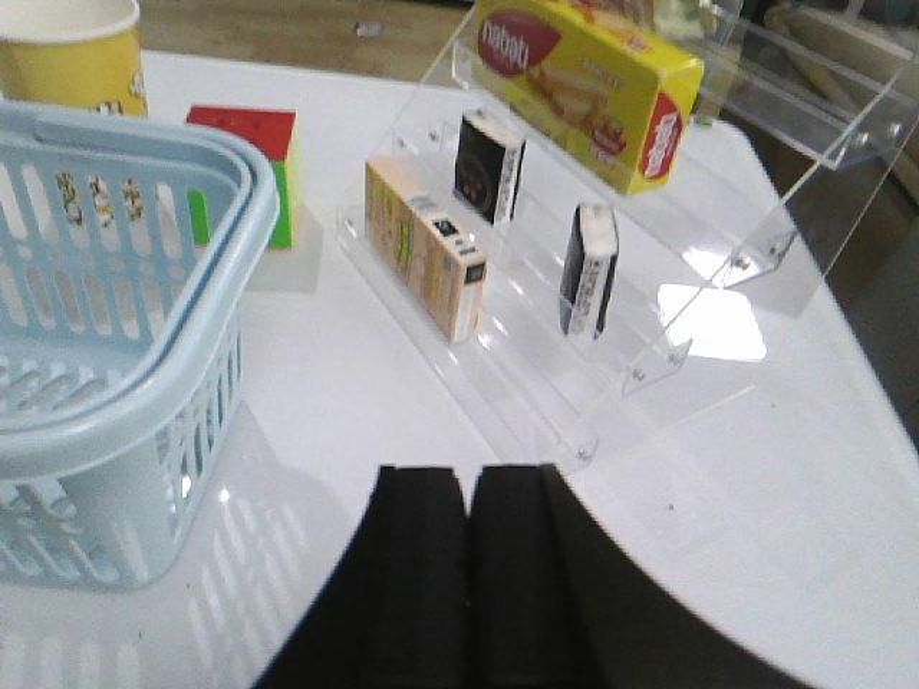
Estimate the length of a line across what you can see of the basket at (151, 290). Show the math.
Physical size ≈ 25.2 cm
Edge pixels: (138, 119), (138, 584)
Size in the image = 584 - 119 = 465 px
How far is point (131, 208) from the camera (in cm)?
46.6
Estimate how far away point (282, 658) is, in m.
0.071
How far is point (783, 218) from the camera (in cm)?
40.2
